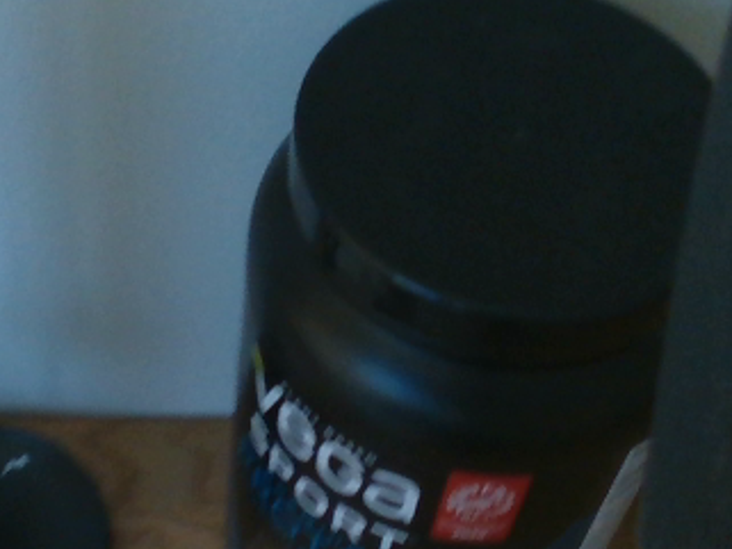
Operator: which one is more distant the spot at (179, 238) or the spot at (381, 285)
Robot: the spot at (179, 238)
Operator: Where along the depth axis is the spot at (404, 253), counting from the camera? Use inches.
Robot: 12.3 inches
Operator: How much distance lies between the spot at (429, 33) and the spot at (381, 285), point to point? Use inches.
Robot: 3.0 inches
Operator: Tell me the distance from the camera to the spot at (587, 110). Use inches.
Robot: 13.6 inches
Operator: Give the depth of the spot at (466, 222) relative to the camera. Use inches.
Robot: 12.6 inches
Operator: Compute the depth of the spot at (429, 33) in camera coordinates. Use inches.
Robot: 14.0 inches
